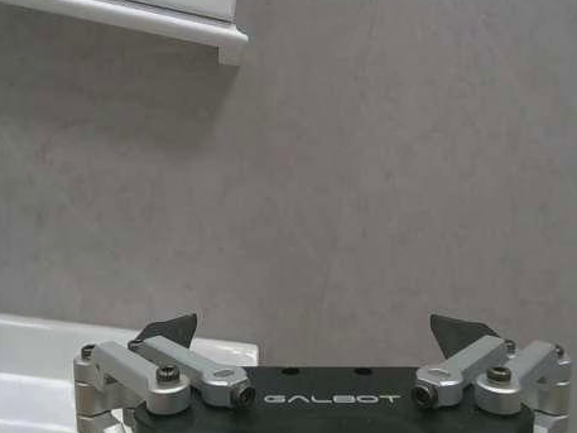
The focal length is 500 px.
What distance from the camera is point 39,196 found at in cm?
62.1

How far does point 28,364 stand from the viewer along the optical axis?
61.4cm

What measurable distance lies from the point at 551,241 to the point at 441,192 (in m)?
0.193

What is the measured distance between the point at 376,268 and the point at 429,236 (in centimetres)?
8.9

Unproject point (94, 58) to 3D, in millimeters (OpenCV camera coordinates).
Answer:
(-242, -197, 612)

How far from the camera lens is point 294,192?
2.198ft

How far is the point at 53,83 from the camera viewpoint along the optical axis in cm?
60.8

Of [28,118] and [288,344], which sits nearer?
[28,118]

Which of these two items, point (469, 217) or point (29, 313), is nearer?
point (29, 313)

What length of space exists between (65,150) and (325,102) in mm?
340

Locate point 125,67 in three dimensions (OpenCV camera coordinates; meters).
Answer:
(-0.205, -0.188, 0.619)

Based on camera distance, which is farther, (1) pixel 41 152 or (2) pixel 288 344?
(2) pixel 288 344

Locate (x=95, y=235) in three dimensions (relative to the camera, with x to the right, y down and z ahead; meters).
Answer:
(-0.249, 0.024, 0.637)

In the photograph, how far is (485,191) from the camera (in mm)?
710

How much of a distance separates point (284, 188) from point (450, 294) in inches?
11.41

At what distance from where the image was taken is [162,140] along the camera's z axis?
2.086 feet

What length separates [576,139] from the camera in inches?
28.41

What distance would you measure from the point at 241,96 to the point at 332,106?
12.2 cm

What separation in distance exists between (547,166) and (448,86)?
7.60 inches

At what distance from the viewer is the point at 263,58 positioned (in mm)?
643

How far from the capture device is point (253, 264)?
67.3 centimetres
